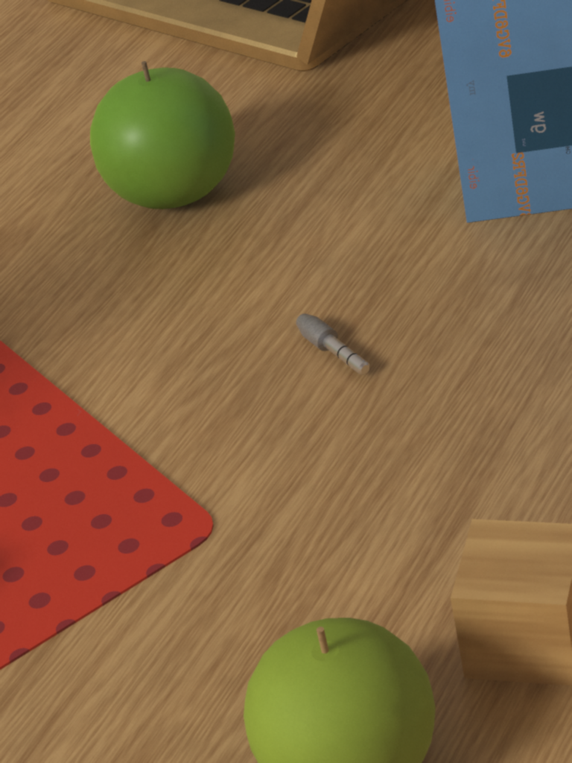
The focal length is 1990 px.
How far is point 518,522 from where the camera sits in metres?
0.724

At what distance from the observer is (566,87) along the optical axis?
2.976ft

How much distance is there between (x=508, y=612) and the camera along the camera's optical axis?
27.43 inches

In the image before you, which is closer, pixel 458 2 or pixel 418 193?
pixel 458 2

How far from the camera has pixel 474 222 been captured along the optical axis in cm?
95.4

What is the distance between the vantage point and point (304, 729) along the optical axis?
2.137ft

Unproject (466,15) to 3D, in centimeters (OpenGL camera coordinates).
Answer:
(8.0, 16.3, -88.6)

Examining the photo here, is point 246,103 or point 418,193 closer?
point 418,193

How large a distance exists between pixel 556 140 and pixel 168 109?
18.9cm

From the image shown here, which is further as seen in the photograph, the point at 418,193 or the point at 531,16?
the point at 418,193

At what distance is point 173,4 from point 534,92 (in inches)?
12.76

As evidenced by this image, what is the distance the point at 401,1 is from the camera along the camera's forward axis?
113.6cm

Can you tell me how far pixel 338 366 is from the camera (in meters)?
0.884

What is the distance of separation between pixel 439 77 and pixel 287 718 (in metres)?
0.502

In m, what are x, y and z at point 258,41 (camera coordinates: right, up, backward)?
(-0.016, 0.190, -1.111)

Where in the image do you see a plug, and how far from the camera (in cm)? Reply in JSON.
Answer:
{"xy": [330, 342], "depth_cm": 88.5}

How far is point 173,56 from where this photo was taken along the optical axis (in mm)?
1140

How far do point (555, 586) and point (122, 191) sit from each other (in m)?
0.381
